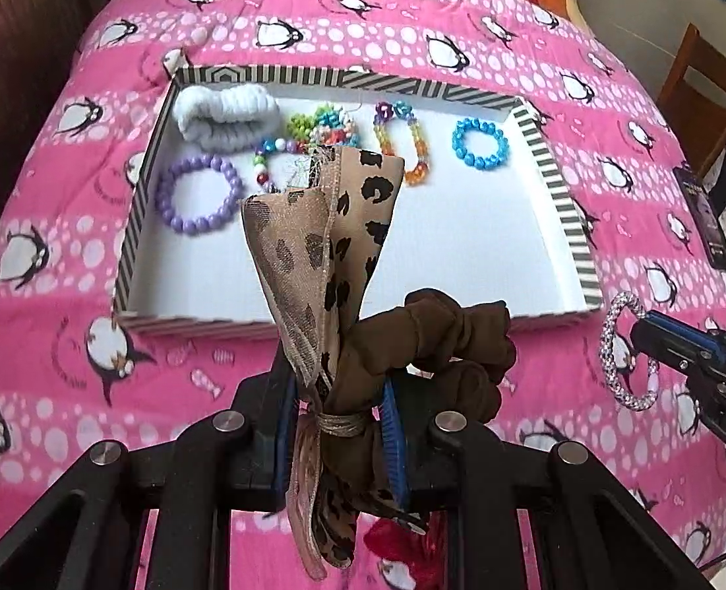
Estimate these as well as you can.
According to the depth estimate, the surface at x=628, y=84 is 47.3 cm from the camera.
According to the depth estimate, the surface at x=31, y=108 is 38.8 cm from the camera.
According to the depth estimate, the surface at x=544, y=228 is 32.8 cm from the camera.
